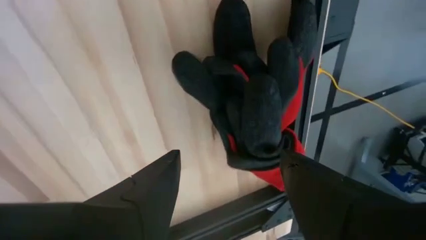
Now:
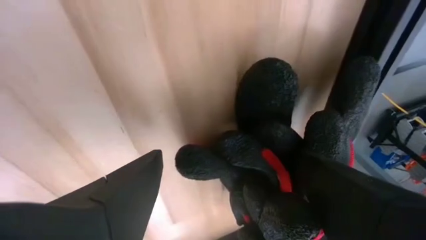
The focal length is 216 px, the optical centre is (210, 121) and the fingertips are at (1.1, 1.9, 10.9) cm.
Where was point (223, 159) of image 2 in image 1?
[208, 73]
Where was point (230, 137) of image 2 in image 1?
[210, 58]
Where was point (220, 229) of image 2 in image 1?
[218, 191]
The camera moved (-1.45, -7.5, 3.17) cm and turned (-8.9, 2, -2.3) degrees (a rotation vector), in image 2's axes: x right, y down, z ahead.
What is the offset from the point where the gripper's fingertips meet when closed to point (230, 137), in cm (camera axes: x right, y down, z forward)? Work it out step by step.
In image 1: (210, 58)
Lens distortion: small
With the camera's turn undone = (210, 58) rotated by (8.9, -2, 2.3) degrees = (206, 19)
Shift in y = 19 - 137 = -118 px
Pixels from centre = 19 - 121 = -102 px
Depth = (focal length * move down - pixels from centre * move ahead) / shift = (216 * (-7.5) - (-102) * 3.17) / (-118) = (-1620 - (-323.34)) / (-118) = -1296.66 / (-118) = 11.0 cm
Right of the camera = (x - centre x) * depth / focal length = (230 - 210) * 11.0 / 216 = 1.0 cm
Down from the camera = (y - centre y) * depth / focal length = (137 - 121) * 11.0 / 216 = 0.8 cm
Offset = (right, down, depth) - fingertips = (1.0, 0.8, 11.0) - (1.1, 1.9, 10.9) = (-0.1, -1.1, 0.1) cm
Is that point where the fingertips would close? yes
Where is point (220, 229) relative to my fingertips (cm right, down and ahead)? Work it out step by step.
In image 1: (218, 191)
Lens distortion: small
With the camera's turn undone = (218, 191) rotated by (8.9, -2, 2.3) degrees = (208, 156)
Shift in y = 156 - 229 = -73 px
Pixels from centre = 156 - 121 = 35 px
Depth = (focal length * move down - pixels from centre * move ahead) / shift = (216 * (-7.5) - 35 * 3.17) / (-73) = (-1620 - 110.95) / (-73) = -1730.95 / (-73) = 23.7 cm
Right of the camera = (x - centre x) * depth / focal length = (220 - 210) * 23.7 / 216 = 1.1 cm
Down from the camera = (y - centre y) * depth / focal length = (229 - 121) * 23.7 / 216 = 11.8 cm
Offset = (right, down, depth) - fingertips = (1.1, 11.8, 23.7) - (1.1, 1.9, 10.9) = (0.0, 9.9, 12.8) cm
Is that point where the fingertips would close? no
